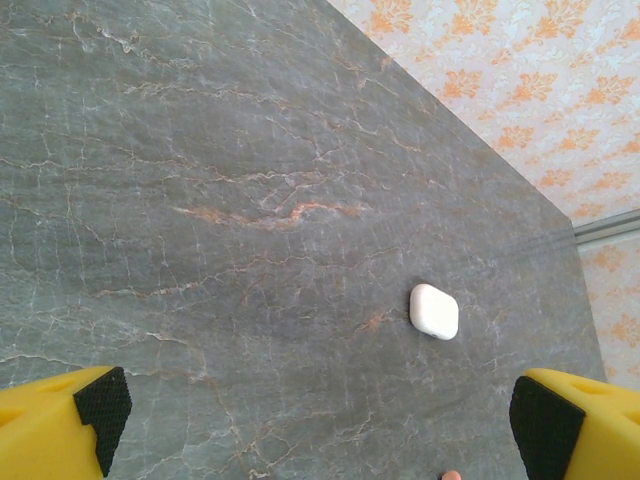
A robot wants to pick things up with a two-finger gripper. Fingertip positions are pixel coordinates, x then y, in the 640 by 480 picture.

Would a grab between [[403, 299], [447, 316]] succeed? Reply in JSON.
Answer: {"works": true}

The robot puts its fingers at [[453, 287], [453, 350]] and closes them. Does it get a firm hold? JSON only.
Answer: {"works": false, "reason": "misses"}

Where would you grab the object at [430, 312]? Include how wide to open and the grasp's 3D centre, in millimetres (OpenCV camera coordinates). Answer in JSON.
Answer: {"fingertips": [[423, 352], [431, 279]], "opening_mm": 77, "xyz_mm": [108, 70, 375]}

